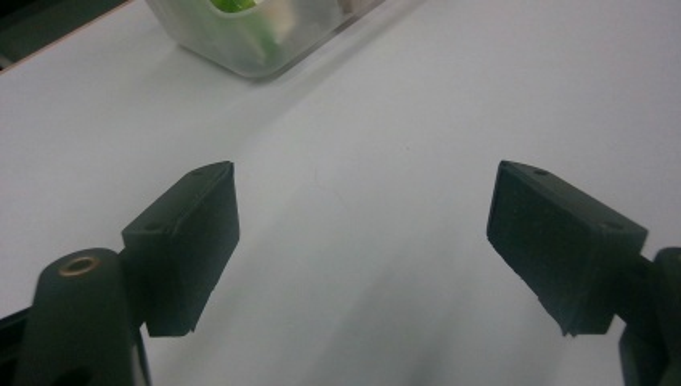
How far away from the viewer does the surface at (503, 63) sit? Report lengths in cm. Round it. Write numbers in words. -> Twenty-two centimetres
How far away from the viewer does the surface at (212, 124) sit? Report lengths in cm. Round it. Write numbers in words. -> Twenty-two centimetres
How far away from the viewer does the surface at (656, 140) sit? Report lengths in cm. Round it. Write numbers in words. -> Seventeen centimetres
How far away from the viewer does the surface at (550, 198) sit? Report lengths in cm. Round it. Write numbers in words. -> Eight centimetres
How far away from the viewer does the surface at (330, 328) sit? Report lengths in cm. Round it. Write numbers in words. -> Fourteen centimetres
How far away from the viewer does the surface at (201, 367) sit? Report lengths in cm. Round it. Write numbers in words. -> Thirteen centimetres
